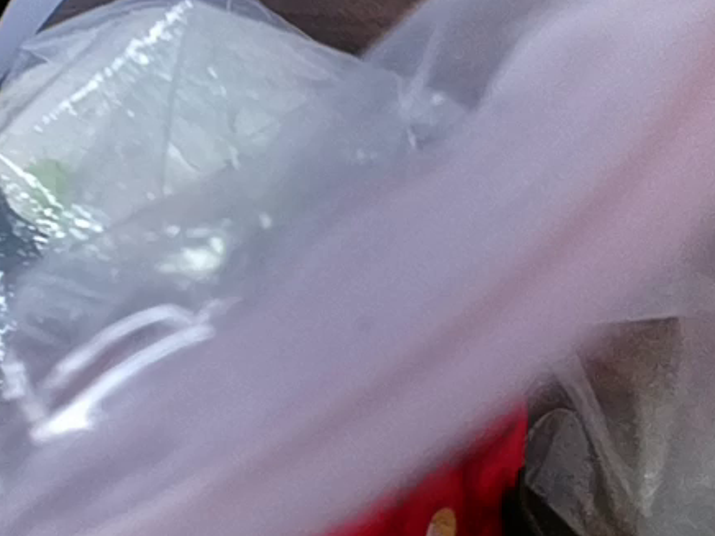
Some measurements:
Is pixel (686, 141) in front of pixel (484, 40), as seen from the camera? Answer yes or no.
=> yes
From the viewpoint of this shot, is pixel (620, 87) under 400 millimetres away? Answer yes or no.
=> yes
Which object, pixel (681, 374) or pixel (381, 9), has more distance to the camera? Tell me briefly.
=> Comparing pixel (381, 9) and pixel (681, 374), the more distant object is pixel (381, 9).
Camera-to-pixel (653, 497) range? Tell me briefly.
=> In camera coordinates, pixel (653, 497) has a depth of 129 millimetres.
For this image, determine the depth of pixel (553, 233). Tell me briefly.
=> Relative to the camera, pixel (553, 233) sits at a depth of 157 millimetres.
